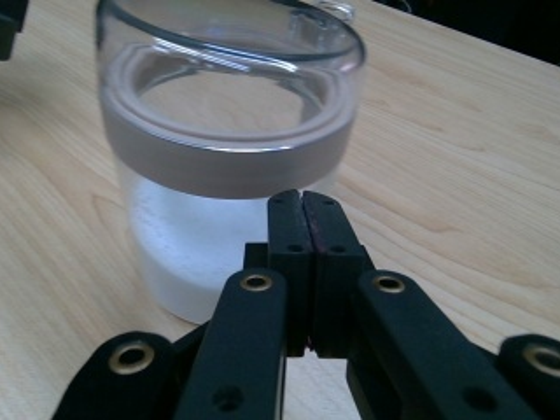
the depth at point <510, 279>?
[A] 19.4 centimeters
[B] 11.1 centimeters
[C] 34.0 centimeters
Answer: [A]
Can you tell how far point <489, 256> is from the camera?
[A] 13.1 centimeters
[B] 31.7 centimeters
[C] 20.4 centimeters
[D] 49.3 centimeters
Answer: [C]
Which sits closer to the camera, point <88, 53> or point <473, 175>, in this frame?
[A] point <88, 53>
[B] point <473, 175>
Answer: [B]
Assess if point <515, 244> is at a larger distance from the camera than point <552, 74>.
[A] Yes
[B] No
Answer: [B]
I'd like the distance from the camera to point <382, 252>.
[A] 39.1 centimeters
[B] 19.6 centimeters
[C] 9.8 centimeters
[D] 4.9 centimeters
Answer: [B]
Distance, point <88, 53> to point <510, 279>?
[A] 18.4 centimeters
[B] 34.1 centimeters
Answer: [B]
